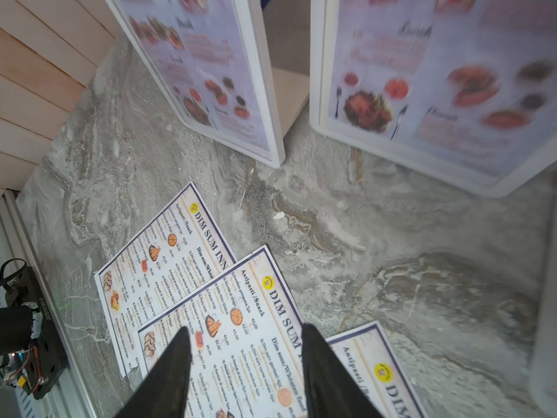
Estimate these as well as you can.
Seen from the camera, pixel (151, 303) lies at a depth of 0.285 m.
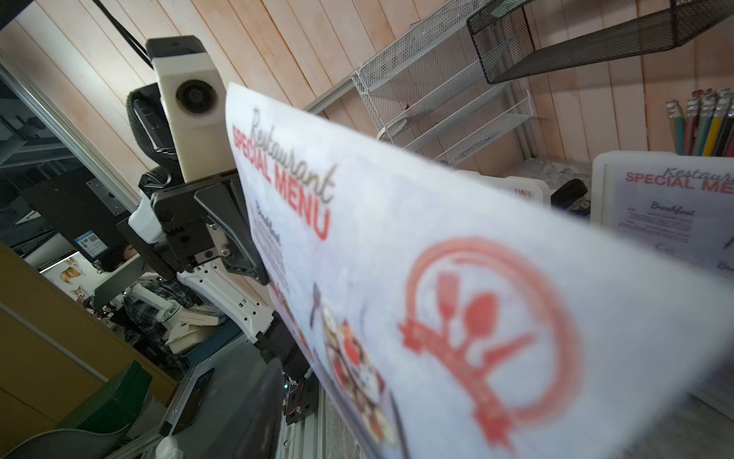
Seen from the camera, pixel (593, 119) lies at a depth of 0.549 m.
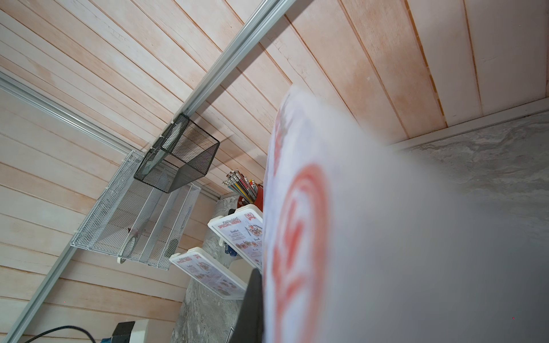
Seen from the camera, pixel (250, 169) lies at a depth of 0.737 m.
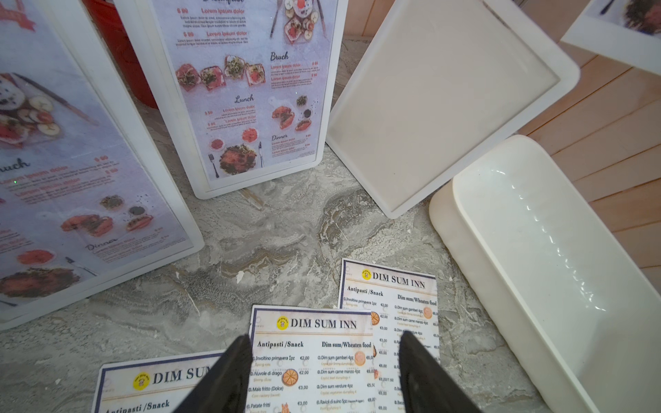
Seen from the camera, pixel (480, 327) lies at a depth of 0.316 m.
